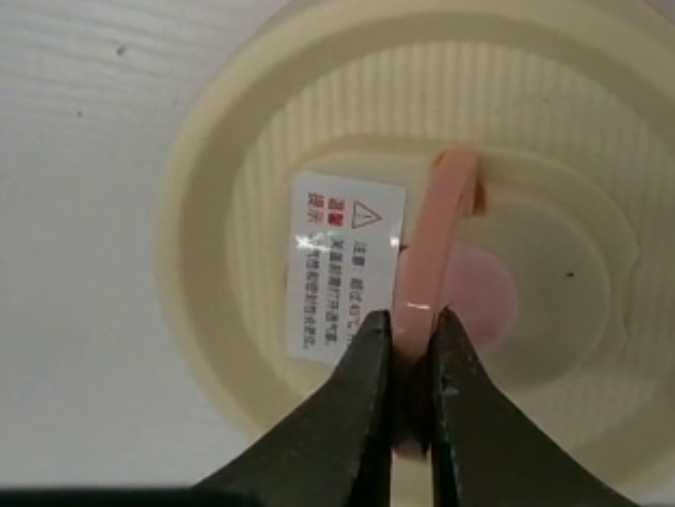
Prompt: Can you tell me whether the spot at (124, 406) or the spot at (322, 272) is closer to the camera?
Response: The spot at (322, 272)

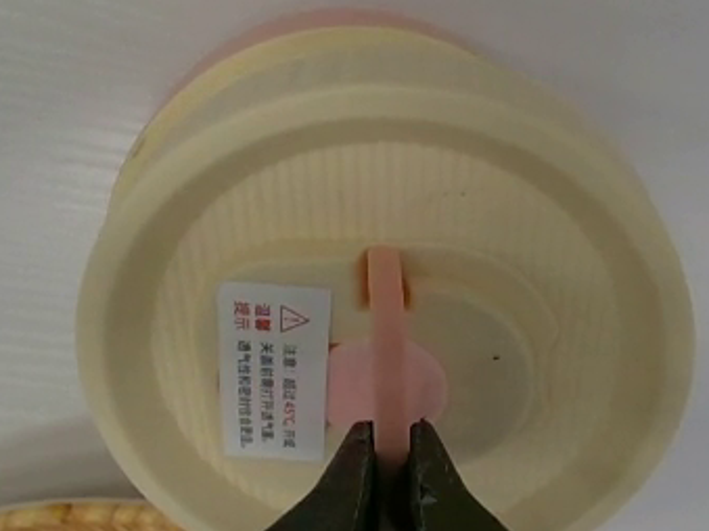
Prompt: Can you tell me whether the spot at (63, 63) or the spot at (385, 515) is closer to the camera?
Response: The spot at (385, 515)

